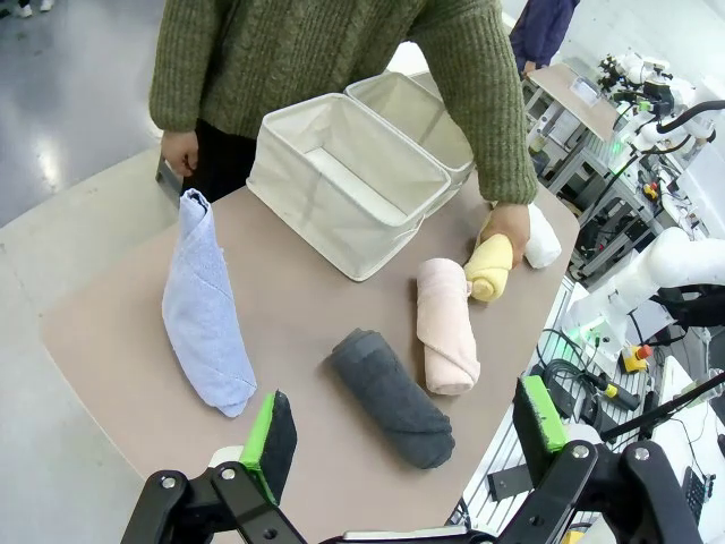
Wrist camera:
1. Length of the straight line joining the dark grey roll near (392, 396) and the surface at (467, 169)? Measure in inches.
Looks like 18.7 inches.
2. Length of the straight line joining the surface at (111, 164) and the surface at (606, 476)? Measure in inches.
Looks like 81.9 inches.
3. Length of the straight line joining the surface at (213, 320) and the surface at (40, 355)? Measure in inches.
Looks like 46.0 inches.
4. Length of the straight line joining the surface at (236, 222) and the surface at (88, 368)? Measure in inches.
Looks like 12.9 inches.
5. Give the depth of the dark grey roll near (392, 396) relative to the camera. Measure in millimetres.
499 millimetres.
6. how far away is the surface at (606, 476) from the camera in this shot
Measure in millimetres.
81 millimetres, roughly.
